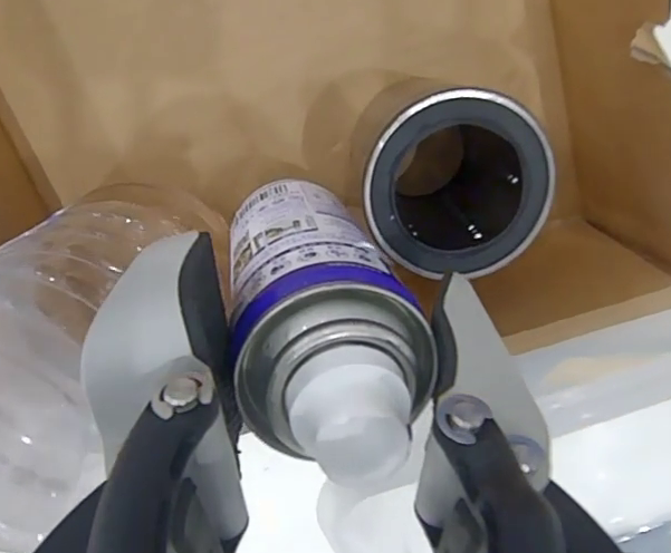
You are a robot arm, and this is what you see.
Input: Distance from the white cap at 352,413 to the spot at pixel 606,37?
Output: Approx. 139 millimetres
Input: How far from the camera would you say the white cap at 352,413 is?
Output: Approx. 97 millimetres
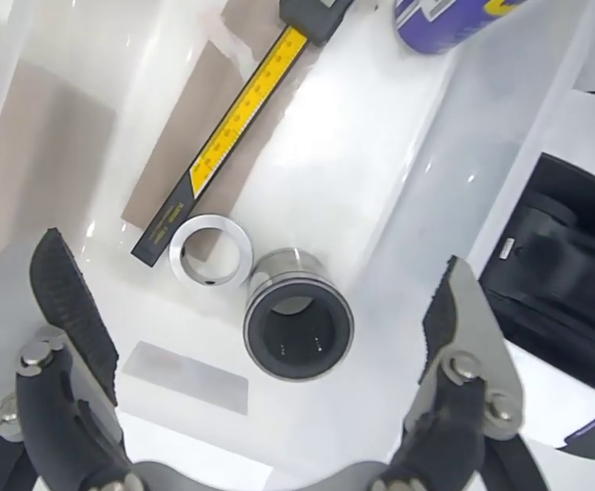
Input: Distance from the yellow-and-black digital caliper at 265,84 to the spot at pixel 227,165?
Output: Approx. 51 millimetres
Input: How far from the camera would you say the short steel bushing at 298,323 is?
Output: Approx. 198 millimetres
